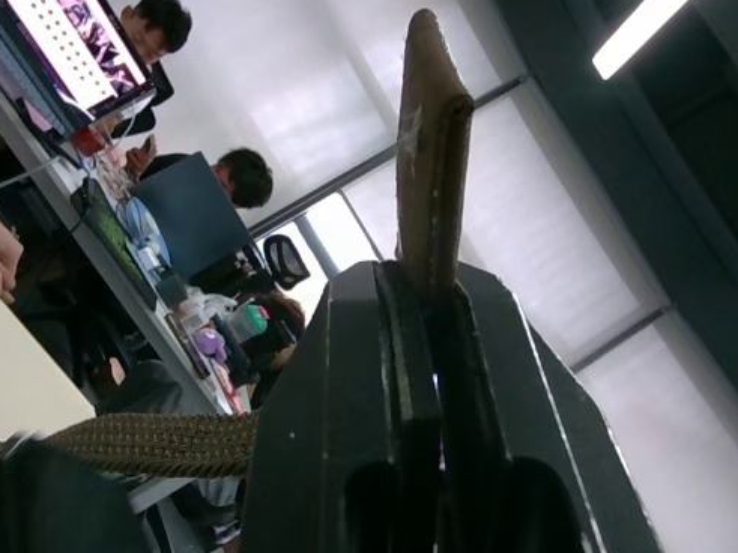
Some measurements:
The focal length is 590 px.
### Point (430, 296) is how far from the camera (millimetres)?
The depth is 77 millimetres.

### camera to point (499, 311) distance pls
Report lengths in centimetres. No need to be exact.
That's 7 centimetres.

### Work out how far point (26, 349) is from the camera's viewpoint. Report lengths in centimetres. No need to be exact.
Roughly 56 centimetres from the viewpoint.

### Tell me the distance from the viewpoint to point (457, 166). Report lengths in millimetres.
Looks like 68 millimetres.

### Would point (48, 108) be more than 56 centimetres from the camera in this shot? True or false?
true

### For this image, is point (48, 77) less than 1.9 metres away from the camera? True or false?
true

